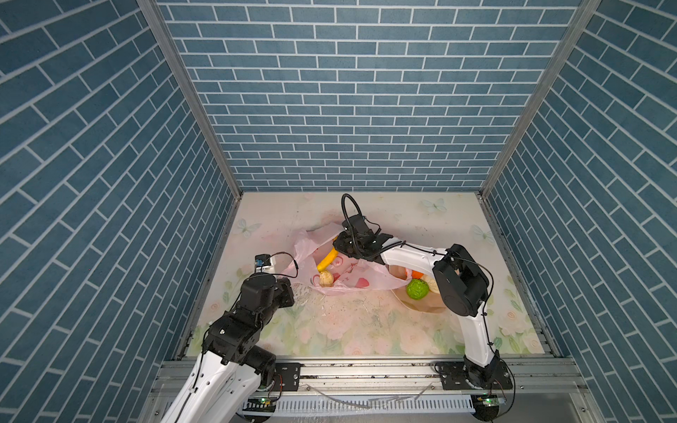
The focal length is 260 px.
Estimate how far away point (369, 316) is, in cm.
87.1
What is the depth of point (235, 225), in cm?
111.5
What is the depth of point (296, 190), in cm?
128.2
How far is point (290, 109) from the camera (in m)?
0.95
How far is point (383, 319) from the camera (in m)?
0.86
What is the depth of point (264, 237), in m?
1.08
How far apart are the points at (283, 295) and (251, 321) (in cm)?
12.6
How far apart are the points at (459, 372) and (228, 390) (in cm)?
62.0
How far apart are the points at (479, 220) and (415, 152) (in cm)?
42.2
